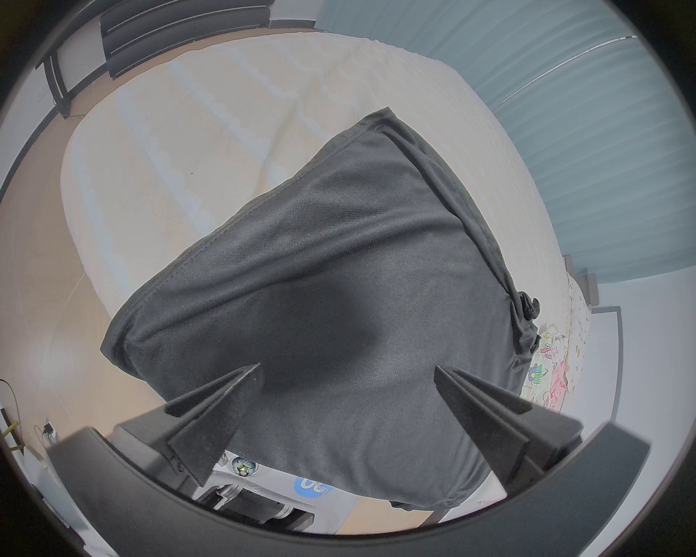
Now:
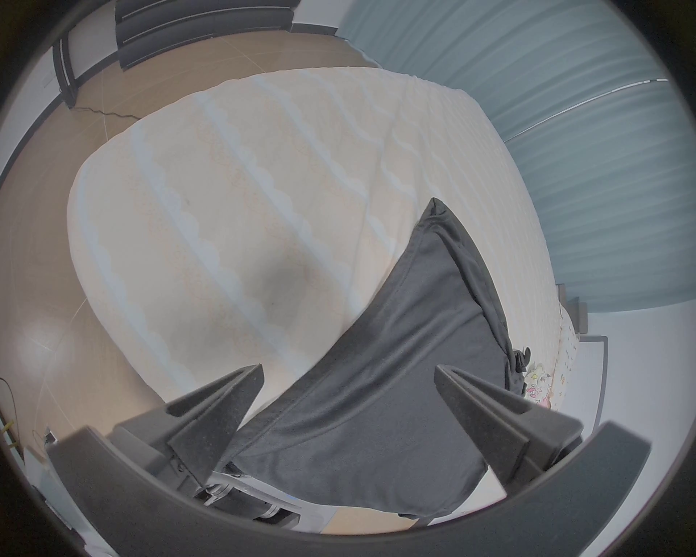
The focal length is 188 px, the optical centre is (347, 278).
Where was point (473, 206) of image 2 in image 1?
[440, 133]
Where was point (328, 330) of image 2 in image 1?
[242, 196]
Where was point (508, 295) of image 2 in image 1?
[500, 228]
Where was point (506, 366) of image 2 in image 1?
[510, 308]
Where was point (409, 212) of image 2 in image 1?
[350, 117]
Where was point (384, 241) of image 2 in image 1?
[317, 133]
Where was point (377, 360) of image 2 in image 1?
[298, 230]
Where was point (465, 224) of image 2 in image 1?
[428, 142]
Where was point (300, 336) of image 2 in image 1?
[211, 200]
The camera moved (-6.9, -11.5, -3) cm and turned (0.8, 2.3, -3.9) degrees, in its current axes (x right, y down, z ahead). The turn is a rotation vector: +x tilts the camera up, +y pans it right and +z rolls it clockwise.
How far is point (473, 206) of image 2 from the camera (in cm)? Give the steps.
In image 1: (440, 133)
Lens distortion: too large to triangulate
Estimated depth ≈ 31.7 cm
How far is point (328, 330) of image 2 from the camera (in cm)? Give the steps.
In image 1: (242, 196)
Lens distortion: too large to triangulate
Estimated depth ≈ 15.9 cm
